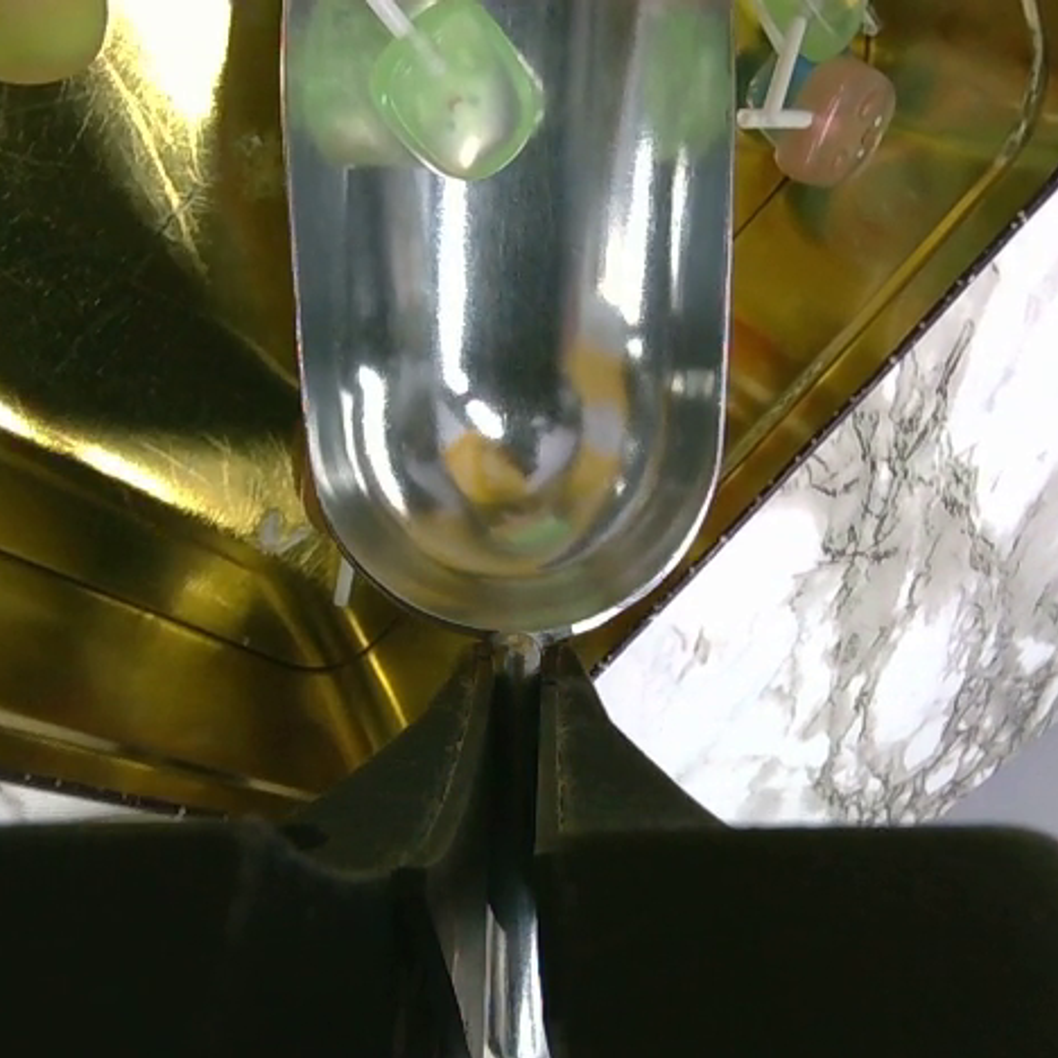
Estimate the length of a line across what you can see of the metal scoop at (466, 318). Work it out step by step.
True size ≈ 6.3 cm
Opposite edges: (297, 318), (726, 318)
Size in pixels = 726 - 297 = 429 px
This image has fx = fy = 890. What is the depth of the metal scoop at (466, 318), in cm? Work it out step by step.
Distance from the camera = focal length * true size / size in pixels = 890 * 6.3 / 429 = 13.1 cm
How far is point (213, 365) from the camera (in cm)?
14.3
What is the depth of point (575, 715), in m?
0.106
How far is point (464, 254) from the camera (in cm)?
12.7
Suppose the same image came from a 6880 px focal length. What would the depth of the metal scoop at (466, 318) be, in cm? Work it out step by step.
Distance from the camera = focal length * true size / size in pixels = 6880 * 6.3 / 429 = 101.0 cm
